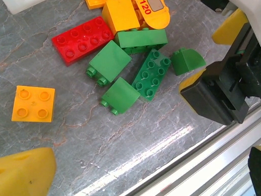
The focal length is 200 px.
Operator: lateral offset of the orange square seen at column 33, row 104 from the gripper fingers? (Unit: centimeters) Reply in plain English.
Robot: The side-to-side move that centers the gripper on the orange square seen at column 33, row 104 is 10.6 cm to the left.
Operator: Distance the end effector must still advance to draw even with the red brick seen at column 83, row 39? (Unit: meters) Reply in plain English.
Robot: The fingertips would draw even with the red brick seen at column 83, row 39 after a forward move of 0.156 m.
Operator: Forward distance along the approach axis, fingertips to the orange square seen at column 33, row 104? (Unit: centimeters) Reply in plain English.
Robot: For the fingertips to be even with the orange square seen at column 33, row 104, the arm must advance 8.1 cm.
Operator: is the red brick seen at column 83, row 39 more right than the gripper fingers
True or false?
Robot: false
